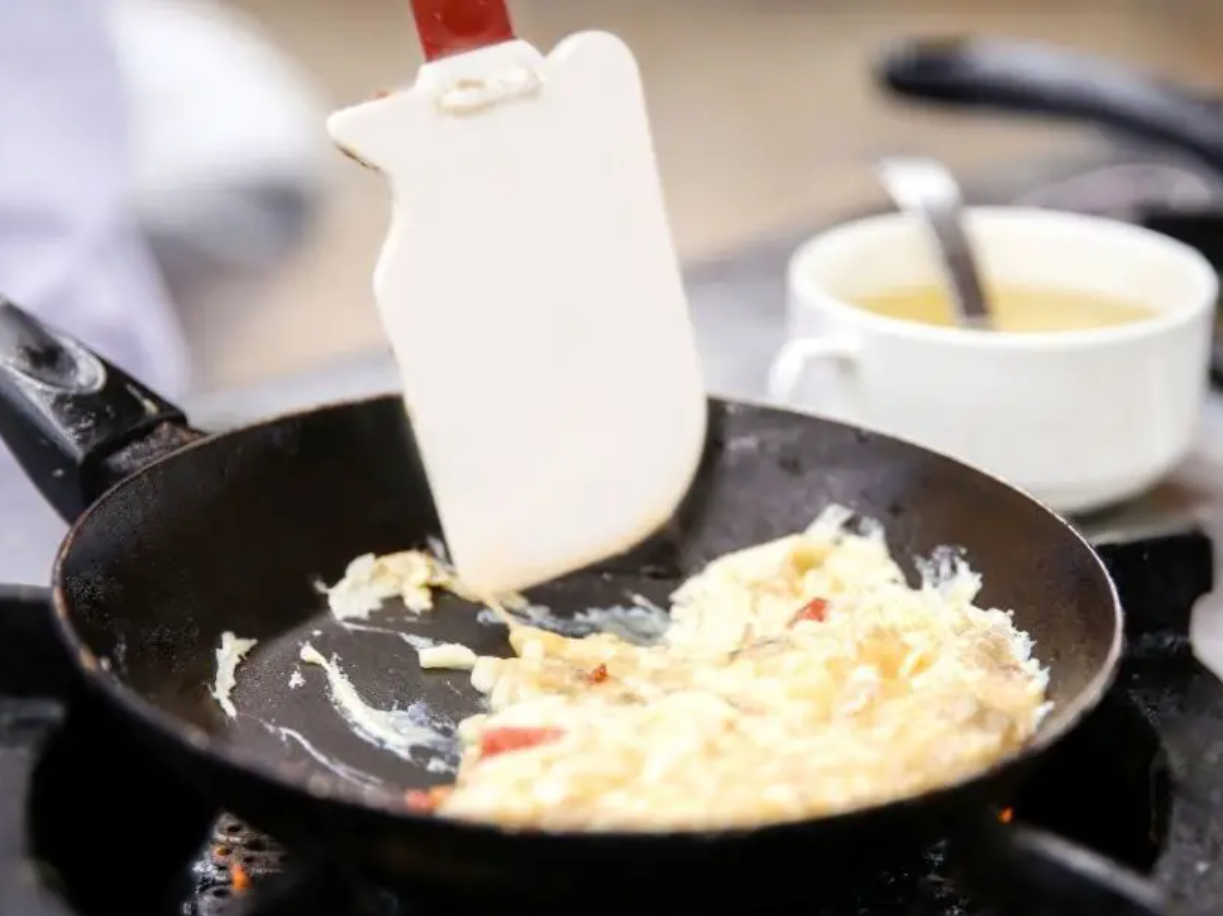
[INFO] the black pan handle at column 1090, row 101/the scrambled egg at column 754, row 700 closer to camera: The scrambled egg
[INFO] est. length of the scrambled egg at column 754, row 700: 123 millimetres
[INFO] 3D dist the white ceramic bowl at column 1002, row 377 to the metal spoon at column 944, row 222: 82 millimetres
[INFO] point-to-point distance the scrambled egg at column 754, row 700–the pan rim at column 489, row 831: 90 millimetres
